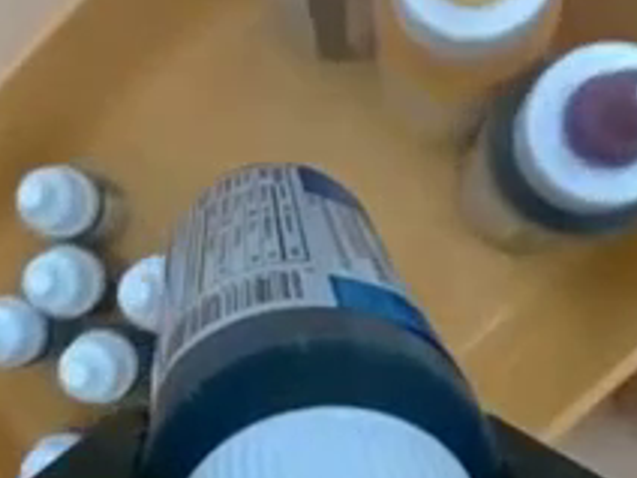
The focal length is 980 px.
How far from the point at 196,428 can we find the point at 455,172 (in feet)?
0.602

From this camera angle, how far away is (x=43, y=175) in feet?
0.728

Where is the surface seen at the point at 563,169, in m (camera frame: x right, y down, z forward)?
(0.039, -0.011, 0.166)

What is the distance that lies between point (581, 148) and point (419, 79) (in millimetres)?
40

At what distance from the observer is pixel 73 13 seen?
0.724ft

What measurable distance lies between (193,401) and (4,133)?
168 millimetres

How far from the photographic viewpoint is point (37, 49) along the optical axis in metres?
0.220

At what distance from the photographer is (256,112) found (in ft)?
0.860

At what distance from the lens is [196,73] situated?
0.262 m

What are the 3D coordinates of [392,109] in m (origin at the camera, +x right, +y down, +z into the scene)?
(0.018, -0.033, 0.256)

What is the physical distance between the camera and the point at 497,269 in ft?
0.831

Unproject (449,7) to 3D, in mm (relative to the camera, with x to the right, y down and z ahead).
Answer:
(21, -38, 167)

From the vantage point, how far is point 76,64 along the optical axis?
0.766 ft

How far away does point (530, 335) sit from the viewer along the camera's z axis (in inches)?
9.73

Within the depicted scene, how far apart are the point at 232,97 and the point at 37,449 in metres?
0.107

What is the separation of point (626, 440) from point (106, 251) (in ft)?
0.471

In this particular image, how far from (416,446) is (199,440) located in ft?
0.061

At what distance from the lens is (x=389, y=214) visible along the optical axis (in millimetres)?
258
